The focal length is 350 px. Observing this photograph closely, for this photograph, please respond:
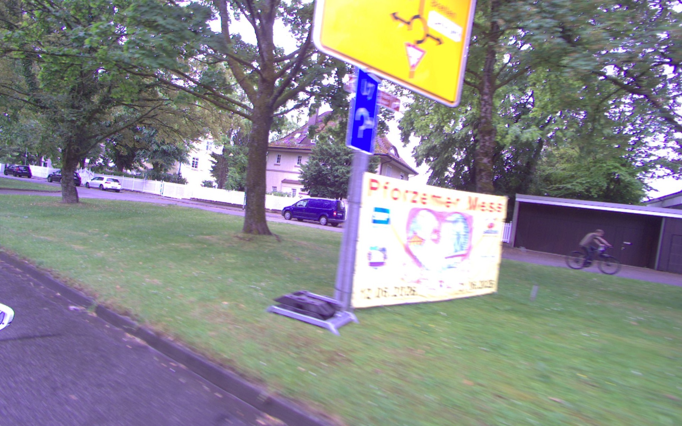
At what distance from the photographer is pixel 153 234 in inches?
393

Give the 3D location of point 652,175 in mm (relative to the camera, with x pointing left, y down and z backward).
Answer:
(-24163, -3533, -27343)

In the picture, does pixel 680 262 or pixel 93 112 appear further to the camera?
pixel 680 262

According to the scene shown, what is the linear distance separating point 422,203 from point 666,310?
5802 mm

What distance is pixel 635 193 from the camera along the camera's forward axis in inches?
1122

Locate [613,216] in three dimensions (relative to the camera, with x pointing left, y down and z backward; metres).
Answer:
(-16.95, -0.34, -21.93)

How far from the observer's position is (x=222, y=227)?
13.2m

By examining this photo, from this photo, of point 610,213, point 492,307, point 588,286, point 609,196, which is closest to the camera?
point 492,307

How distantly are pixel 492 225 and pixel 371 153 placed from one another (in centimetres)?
322

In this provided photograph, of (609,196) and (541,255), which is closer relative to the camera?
(541,255)

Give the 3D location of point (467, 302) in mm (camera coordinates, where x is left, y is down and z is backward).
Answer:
(-2099, 1292, -5904)

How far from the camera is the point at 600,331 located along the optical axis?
499cm

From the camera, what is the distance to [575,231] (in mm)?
22838

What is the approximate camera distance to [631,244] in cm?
2148

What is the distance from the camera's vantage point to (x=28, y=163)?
59.9 m

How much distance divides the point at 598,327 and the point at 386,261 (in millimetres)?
3365

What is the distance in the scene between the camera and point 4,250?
6752mm

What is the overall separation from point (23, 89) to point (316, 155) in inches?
778

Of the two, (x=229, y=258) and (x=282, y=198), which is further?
(x=282, y=198)

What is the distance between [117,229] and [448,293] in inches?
381

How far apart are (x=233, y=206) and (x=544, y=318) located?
31.8 m

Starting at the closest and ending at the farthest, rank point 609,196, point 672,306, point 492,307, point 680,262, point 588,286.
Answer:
point 492,307
point 672,306
point 588,286
point 680,262
point 609,196

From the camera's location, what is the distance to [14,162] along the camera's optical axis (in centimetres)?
5794
